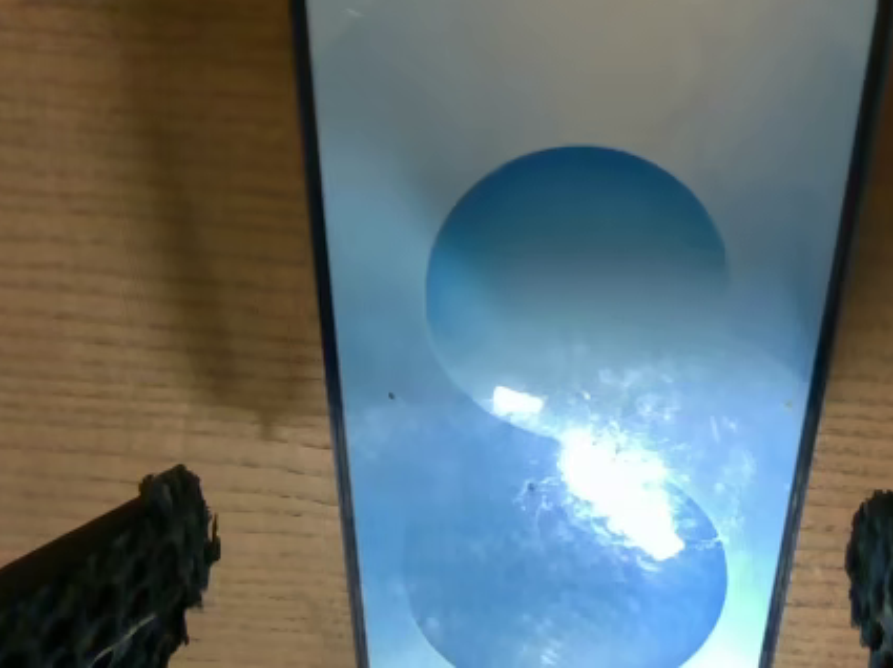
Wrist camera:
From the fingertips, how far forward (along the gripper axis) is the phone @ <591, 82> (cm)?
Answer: 1.9
